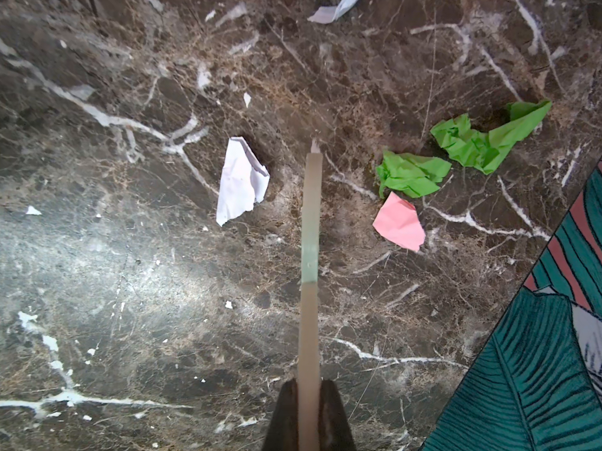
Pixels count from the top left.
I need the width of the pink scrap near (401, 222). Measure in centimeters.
4.6 cm
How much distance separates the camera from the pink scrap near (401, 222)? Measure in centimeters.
23.9 cm
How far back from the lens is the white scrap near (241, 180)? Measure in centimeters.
20.2 cm
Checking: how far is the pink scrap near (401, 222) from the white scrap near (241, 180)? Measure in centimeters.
14.0 cm
